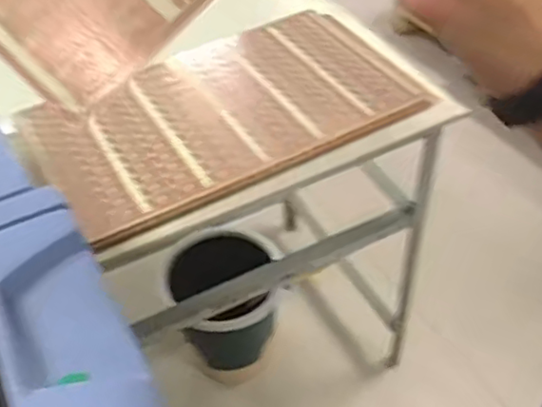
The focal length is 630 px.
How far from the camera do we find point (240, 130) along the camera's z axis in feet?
2.837

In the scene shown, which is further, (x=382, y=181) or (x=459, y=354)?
(x=459, y=354)

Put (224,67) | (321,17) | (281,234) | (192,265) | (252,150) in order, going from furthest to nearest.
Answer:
(281,234) → (192,265) → (321,17) → (224,67) → (252,150)

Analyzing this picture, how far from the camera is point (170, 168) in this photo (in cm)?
81.0

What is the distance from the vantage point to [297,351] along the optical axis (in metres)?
1.410

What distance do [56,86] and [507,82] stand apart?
0.278 m

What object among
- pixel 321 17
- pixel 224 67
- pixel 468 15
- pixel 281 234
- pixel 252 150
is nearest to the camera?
pixel 468 15

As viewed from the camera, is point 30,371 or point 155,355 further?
point 155,355

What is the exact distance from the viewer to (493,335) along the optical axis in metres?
1.416

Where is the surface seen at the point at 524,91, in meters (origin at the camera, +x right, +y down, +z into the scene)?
(0.159, -0.070, 0.398)

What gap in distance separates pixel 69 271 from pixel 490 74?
0.323 meters

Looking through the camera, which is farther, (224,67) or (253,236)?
(253,236)

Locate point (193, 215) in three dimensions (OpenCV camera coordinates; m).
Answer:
(-0.096, 0.015, 0.772)

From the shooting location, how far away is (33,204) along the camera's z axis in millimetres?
488

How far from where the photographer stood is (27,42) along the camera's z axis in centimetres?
37.0

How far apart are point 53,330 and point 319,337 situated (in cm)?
105.9

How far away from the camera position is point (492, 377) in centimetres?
142.2

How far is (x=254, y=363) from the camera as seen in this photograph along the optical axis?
137.7 centimetres

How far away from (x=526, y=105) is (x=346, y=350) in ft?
3.631

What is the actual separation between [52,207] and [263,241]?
879 mm

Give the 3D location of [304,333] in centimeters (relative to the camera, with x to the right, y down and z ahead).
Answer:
(7.7, 29.5, 141.9)

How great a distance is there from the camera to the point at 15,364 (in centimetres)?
39.6

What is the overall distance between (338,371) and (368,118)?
74.4cm
